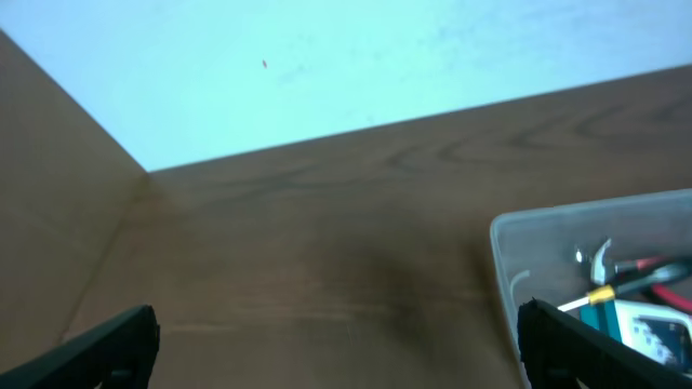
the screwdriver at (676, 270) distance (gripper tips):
40.3 centimeters
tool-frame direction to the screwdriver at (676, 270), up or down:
down
